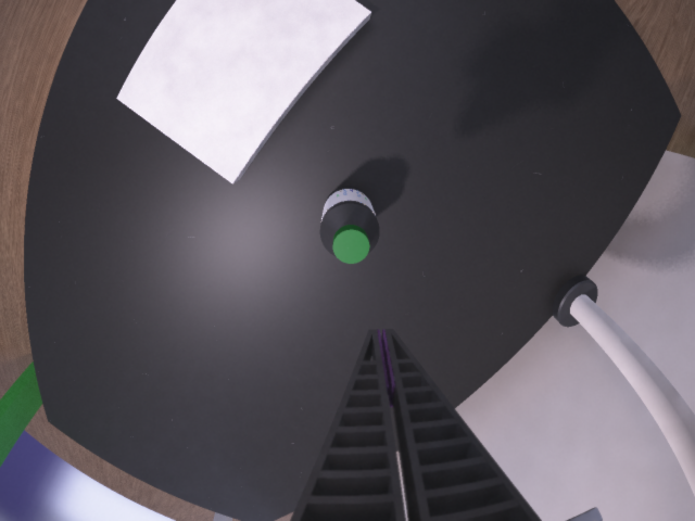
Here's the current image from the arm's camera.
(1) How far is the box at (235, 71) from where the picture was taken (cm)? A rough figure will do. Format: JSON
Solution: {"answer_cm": 26}
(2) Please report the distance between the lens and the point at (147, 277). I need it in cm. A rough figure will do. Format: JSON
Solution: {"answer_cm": 39}
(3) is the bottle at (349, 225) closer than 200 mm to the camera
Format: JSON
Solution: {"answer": false}
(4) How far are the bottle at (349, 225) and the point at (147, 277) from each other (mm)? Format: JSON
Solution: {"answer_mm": 325}
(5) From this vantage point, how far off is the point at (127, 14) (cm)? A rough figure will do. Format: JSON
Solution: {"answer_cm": 24}
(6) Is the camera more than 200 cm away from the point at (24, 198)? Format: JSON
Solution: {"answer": false}
